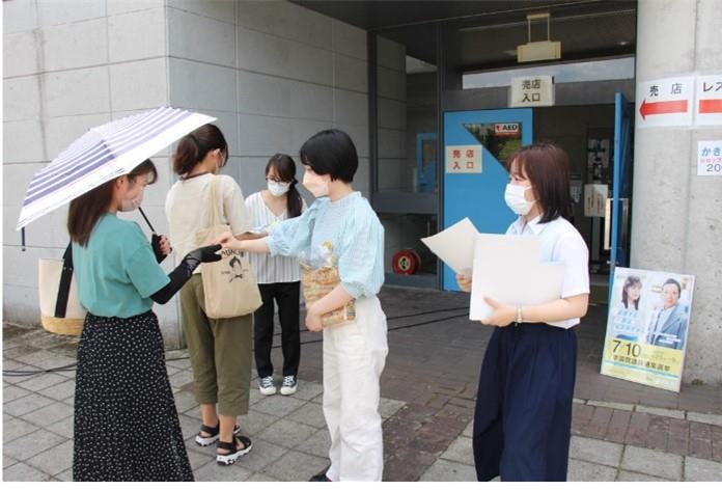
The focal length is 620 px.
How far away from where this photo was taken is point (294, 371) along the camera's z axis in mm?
4512

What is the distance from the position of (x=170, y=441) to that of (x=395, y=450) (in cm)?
137

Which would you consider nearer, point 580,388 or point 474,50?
point 580,388

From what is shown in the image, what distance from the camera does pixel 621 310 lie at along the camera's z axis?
4645mm

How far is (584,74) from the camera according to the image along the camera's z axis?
7051mm

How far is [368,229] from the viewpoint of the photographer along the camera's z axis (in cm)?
271

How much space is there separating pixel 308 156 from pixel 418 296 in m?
5.04

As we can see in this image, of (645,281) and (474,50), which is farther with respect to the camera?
(474,50)

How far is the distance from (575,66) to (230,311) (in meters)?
5.49

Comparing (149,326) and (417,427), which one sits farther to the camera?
(417,427)

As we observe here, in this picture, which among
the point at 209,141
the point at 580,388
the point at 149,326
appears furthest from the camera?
the point at 580,388

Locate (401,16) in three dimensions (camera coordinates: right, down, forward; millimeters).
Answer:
(483, -2698, 7359)

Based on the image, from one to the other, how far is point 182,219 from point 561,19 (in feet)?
18.4

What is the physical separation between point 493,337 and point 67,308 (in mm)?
1859

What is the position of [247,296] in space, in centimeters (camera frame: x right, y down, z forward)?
(-61, 28, 337)

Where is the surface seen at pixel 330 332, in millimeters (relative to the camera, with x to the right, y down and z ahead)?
(-143, 409, 2910)

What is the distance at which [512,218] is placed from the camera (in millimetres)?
7312

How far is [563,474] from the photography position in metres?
2.57

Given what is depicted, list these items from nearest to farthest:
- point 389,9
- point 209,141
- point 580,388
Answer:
point 209,141 → point 580,388 → point 389,9

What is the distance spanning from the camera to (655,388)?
4.40 metres

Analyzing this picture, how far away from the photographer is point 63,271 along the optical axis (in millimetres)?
2754

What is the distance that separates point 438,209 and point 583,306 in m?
5.45

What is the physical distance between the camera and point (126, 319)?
8.47ft
